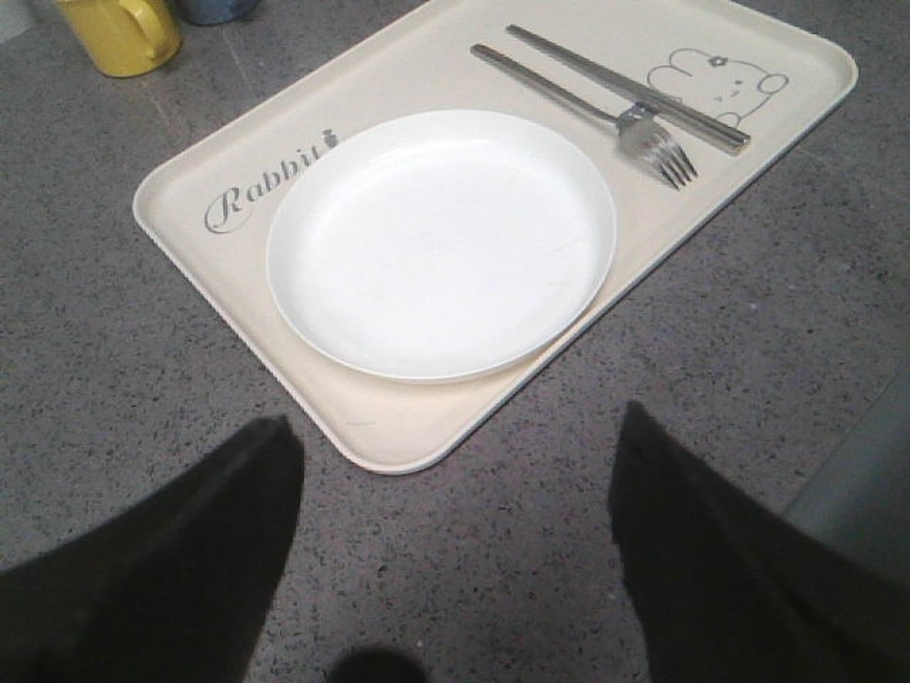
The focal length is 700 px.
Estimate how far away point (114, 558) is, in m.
0.073
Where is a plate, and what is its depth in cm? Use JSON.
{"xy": [444, 242], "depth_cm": 37.9}
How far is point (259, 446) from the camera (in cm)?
10.0
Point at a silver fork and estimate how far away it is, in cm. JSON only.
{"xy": [646, 141], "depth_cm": 39.4}
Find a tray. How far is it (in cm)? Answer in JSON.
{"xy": [206, 205], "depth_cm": 42.4}
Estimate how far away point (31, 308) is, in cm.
39.6
